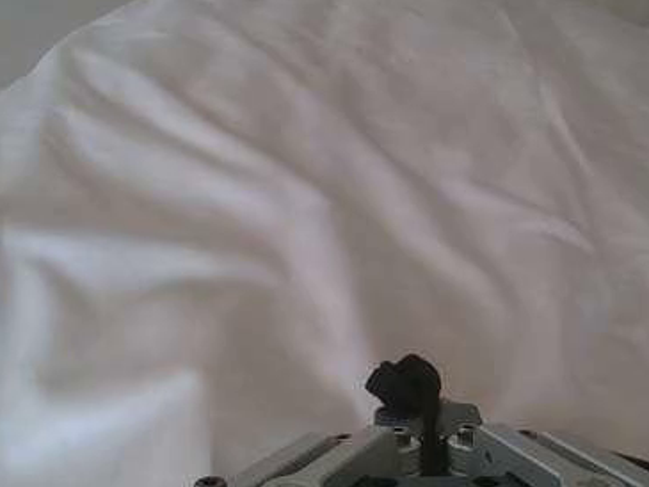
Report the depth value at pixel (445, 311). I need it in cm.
31.1 cm.
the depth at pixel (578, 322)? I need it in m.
0.328 m.
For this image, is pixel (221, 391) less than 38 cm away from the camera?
Yes.
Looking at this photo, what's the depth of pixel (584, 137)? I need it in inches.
22.0 in.
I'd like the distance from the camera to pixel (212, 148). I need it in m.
0.391 m.
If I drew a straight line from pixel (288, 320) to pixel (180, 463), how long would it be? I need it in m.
0.088 m.
